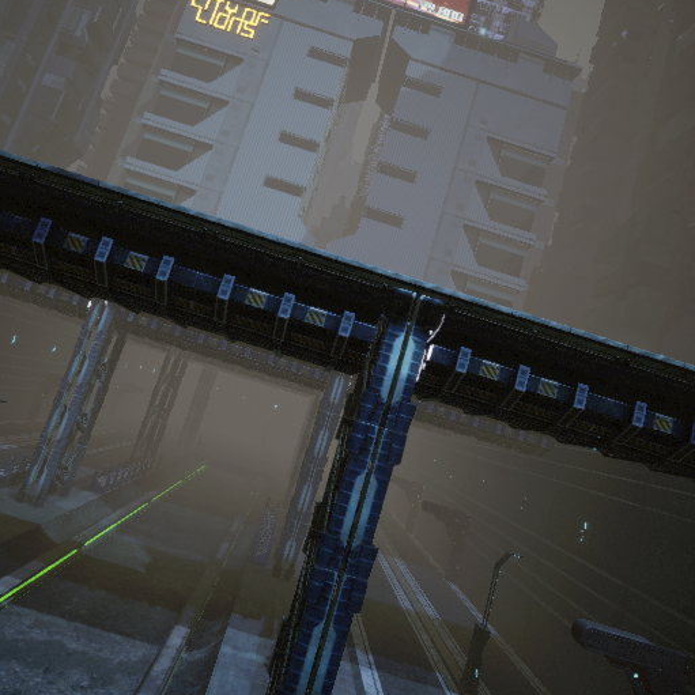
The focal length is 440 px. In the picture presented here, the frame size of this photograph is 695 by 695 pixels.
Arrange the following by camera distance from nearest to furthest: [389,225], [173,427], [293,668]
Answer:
[293,668]
[389,225]
[173,427]

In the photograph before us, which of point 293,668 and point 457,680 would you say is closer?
point 293,668

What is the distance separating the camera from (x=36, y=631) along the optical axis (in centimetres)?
1450

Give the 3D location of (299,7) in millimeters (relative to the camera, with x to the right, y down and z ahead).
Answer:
(-6141, -43012, 55019)

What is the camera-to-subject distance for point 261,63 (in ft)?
175

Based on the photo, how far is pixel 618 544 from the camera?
19038 mm

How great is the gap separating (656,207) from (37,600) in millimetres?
57850

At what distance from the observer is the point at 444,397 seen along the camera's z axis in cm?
1013

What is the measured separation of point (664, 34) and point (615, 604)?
223ft

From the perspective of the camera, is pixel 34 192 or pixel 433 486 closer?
pixel 34 192

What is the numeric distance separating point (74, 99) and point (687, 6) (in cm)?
7029

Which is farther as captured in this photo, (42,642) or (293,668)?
(42,642)

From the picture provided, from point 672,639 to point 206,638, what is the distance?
1687 centimetres

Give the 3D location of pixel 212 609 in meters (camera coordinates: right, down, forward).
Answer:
(-6.11, 11.85, 19.28)

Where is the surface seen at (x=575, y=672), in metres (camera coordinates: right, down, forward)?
(9.71, 13.89, 19.08)

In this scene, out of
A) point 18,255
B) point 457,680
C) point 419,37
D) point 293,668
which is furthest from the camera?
point 419,37

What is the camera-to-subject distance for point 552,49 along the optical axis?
61.6 meters

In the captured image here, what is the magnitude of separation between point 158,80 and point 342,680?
6522 centimetres

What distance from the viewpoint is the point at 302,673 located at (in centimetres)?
837

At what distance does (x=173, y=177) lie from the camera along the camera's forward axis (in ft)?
165

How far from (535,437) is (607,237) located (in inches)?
1308

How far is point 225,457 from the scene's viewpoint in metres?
53.6

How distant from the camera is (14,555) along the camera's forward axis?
702 inches
